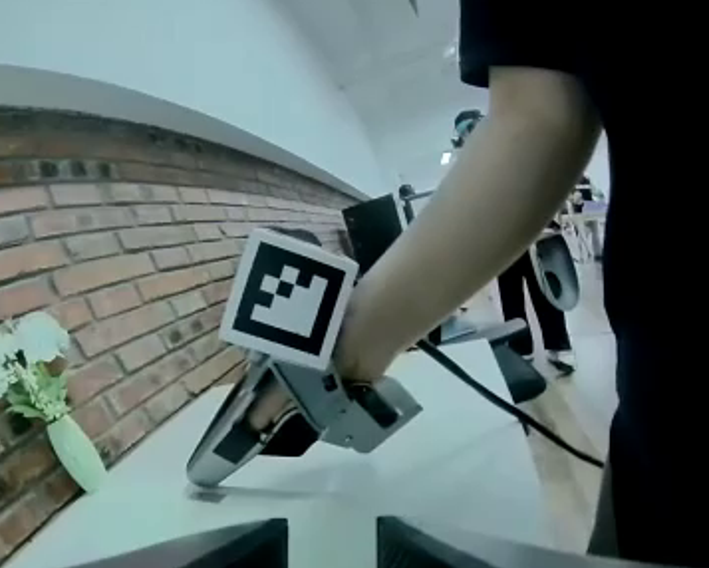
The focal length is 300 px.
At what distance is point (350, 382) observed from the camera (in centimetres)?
19.1

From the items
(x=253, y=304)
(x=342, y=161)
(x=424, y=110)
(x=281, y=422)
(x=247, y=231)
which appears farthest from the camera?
(x=424, y=110)

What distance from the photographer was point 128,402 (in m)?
0.433

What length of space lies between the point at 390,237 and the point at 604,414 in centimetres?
146.4

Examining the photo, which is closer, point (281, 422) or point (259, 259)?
point (259, 259)

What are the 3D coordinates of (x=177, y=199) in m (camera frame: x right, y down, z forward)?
(-0.456, -0.245, 0.737)

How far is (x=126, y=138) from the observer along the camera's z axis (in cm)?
61.5

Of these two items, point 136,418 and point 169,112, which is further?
point 169,112

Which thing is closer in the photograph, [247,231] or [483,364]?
[483,364]

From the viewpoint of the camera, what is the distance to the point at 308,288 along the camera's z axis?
16.4cm

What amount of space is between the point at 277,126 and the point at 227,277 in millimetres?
690

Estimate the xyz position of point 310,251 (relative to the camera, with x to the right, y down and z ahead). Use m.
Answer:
(-0.024, -0.018, 0.167)

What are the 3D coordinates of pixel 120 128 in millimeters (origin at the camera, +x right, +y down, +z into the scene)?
(-541, -413, 604)

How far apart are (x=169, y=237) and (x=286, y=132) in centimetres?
79.3

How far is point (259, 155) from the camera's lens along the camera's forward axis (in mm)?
1148

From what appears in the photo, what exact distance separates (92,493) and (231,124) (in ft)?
3.129

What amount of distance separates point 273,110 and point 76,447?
50.73 inches

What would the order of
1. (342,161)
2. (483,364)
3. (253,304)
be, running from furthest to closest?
(342,161) → (483,364) → (253,304)

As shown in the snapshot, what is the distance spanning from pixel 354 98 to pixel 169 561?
13.151 ft

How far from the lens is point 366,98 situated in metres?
3.429

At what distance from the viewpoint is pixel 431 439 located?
267 mm

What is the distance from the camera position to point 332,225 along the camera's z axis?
6.403 ft

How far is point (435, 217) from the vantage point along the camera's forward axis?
19.0cm
